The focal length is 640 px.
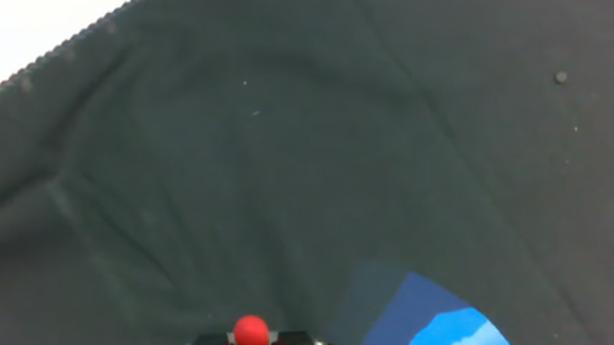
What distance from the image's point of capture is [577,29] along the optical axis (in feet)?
1.787

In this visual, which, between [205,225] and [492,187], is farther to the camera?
[492,187]

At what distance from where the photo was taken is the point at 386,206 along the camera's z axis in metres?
0.491

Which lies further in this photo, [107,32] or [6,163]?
[107,32]

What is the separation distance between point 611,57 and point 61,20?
1.447 ft

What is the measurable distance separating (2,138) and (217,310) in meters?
0.205

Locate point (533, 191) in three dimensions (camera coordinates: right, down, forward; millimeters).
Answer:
(172, 15, 507)

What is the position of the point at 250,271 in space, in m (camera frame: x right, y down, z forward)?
(-0.041, 0.072, 0.466)

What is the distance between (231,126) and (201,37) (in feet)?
0.254

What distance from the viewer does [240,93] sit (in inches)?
19.65

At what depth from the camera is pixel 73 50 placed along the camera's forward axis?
0.492 meters

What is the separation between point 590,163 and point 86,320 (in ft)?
1.302

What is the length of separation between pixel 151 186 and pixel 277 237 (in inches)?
3.98

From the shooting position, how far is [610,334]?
0.486m

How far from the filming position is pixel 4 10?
19.53 inches

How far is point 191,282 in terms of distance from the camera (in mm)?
459

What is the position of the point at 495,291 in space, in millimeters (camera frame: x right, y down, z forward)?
(137, 87, 484)

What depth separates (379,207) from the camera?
19.29 inches

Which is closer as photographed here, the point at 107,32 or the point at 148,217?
the point at 148,217

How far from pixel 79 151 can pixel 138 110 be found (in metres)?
0.055

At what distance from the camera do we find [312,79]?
20.04 inches
